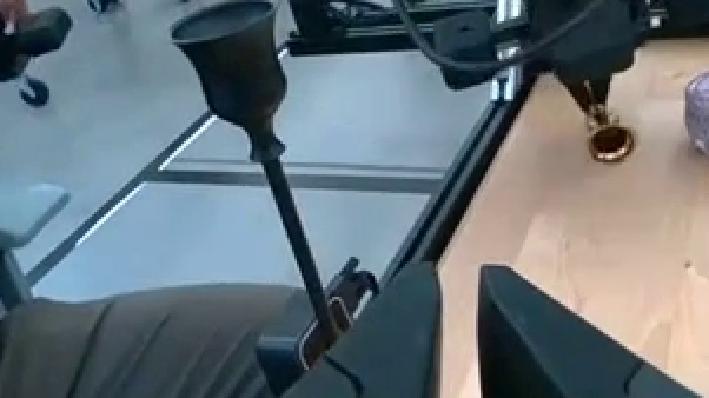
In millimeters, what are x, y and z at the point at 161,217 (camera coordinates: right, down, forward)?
(-553, 52, 2240)

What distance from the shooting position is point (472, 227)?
494 millimetres

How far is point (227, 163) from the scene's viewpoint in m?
2.420

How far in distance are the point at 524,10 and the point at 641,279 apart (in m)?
0.190

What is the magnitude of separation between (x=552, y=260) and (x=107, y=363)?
341 millimetres

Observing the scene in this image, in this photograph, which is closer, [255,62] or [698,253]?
[255,62]

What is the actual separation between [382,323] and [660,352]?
1.067 ft

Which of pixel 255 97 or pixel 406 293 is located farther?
pixel 255 97

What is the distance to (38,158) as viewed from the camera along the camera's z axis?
2.821 meters

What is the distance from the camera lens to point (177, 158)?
2526mm

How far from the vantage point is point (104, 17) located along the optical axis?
4.187m

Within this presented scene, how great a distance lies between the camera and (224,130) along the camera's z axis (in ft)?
8.625

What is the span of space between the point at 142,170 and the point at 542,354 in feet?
8.379

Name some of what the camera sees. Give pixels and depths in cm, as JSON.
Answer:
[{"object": "black stemmed holder", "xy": [260, 135], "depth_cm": 22.5}]

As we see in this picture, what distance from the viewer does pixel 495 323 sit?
94 mm

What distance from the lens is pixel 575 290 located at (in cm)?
41.9

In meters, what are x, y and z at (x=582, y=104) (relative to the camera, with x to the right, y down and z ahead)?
(0.163, -0.068, 0.537)

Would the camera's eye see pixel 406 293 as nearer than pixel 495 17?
Yes
